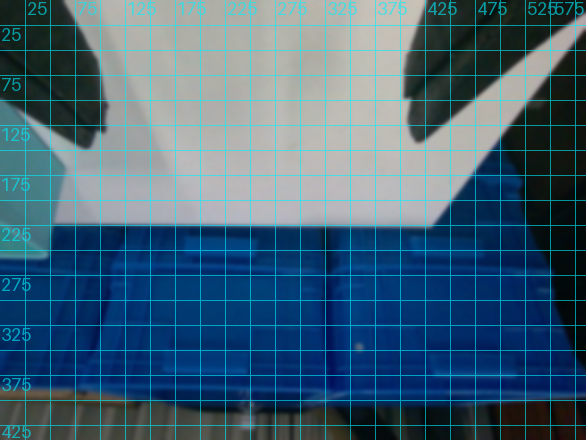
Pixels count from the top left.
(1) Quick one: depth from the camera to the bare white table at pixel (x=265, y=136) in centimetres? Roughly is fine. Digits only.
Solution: 37
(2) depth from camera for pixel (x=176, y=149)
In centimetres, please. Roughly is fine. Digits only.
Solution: 39
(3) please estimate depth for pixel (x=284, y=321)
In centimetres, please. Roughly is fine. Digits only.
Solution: 51
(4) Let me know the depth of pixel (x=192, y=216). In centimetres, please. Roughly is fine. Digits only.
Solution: 51
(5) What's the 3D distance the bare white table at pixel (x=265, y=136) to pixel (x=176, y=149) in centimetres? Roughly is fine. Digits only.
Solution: 10
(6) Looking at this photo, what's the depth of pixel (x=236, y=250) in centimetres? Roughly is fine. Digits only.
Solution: 54
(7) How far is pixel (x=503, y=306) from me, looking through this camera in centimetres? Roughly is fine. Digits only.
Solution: 50
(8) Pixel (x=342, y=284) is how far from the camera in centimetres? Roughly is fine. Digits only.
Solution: 51
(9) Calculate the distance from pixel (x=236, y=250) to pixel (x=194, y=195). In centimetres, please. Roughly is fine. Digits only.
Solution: 11
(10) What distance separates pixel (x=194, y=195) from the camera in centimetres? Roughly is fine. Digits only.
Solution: 46
